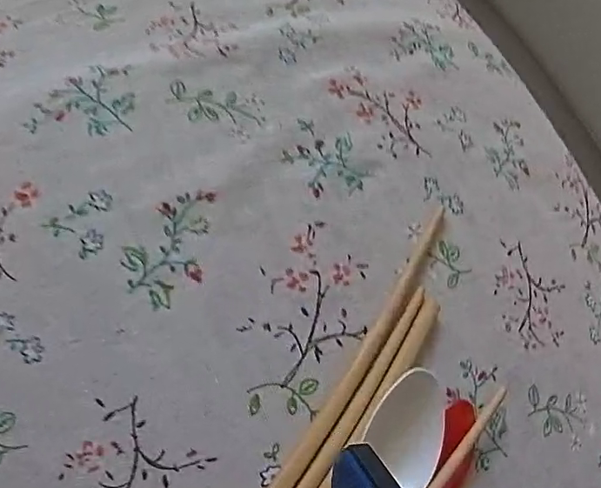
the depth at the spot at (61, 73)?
22.9 centimeters
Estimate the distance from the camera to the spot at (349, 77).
27.9 centimeters
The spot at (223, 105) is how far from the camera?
24.6 centimeters
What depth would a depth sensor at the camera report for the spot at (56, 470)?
15.4 centimeters
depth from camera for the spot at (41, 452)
15.4 centimeters
